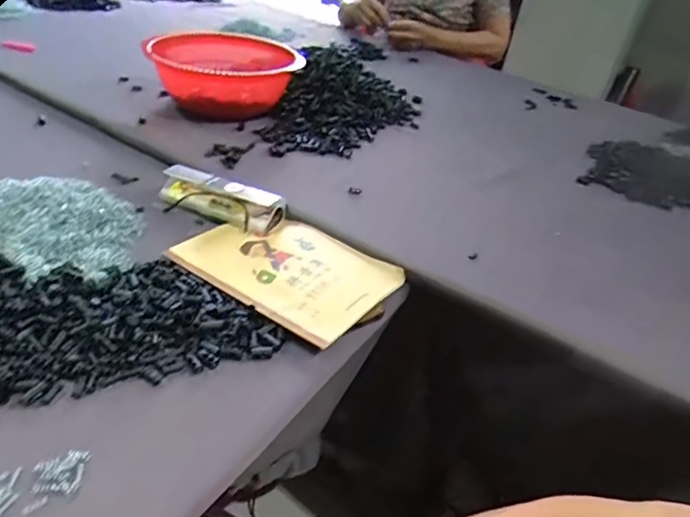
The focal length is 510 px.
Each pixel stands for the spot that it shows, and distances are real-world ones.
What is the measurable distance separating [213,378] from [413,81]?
1106 mm

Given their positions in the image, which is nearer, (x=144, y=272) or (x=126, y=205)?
(x=144, y=272)

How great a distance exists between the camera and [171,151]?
2.357 feet

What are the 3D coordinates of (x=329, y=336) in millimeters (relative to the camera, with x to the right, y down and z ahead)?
(-14, 69, 448)

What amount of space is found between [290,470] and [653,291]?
0.661 meters

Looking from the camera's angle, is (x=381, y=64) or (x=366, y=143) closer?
(x=366, y=143)

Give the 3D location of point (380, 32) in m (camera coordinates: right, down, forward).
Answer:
(0.094, -0.602, 1.349)

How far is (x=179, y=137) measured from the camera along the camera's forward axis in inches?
28.87

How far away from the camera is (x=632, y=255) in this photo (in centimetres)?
82.2

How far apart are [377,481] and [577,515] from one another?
1.826 ft

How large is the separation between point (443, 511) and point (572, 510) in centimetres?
49.9

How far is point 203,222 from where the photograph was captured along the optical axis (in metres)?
0.599

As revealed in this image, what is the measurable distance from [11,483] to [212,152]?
1.591ft

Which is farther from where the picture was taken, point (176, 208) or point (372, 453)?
point (372, 453)

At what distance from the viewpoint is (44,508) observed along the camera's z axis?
315mm

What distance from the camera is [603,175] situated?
790 millimetres

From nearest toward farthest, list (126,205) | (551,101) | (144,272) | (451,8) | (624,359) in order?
(144,272) → (126,205) → (624,359) → (551,101) → (451,8)

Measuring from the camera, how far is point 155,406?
1.276ft

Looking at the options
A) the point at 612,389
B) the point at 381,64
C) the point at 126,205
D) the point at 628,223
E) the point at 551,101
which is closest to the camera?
the point at 612,389

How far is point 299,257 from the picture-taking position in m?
0.534

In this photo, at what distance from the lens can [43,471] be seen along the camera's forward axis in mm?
331

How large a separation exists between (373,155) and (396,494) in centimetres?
53.7

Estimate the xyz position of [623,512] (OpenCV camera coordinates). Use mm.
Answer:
(172, 157, 313)
